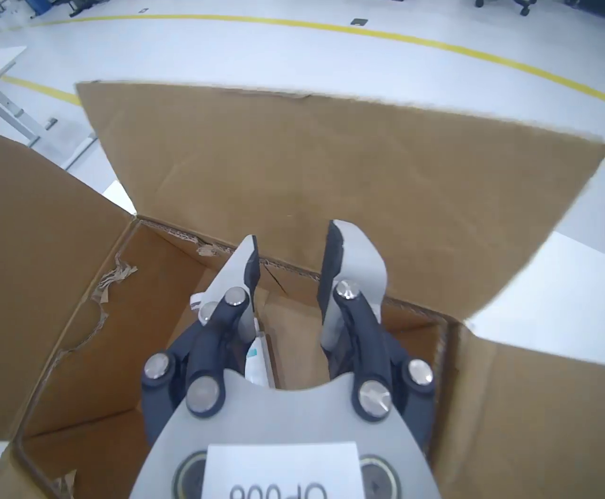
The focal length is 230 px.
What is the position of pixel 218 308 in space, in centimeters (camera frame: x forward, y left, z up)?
(8.0, 2.7, -2.4)

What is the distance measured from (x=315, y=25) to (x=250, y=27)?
0.576 metres

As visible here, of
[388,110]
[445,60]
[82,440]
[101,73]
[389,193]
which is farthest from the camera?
[101,73]

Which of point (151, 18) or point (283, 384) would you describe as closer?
point (283, 384)

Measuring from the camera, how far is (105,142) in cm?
16.8

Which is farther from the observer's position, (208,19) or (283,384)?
(208,19)

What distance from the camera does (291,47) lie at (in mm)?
1664

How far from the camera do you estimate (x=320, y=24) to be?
175.0 cm

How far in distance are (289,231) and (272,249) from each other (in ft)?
0.112

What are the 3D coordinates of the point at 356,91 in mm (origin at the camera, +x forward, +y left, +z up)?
(1379, -384, 933)

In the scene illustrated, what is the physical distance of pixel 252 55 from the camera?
5.532ft

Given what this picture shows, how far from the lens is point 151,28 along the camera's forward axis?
2.179 meters

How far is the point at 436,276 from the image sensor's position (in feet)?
0.458

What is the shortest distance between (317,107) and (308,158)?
24 mm

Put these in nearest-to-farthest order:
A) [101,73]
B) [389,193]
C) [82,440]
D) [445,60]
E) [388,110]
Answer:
[388,110], [389,193], [82,440], [445,60], [101,73]

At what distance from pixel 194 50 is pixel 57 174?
2.399m

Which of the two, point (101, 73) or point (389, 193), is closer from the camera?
point (389, 193)

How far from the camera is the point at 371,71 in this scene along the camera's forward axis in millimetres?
1440

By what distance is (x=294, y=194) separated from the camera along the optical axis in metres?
0.135

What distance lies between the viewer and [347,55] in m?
1.535

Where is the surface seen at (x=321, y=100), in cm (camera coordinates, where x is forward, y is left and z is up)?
(9.8, -1.2, 6.2)

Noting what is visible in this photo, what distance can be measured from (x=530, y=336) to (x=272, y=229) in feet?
1.213

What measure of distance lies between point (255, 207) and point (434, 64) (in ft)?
6.379
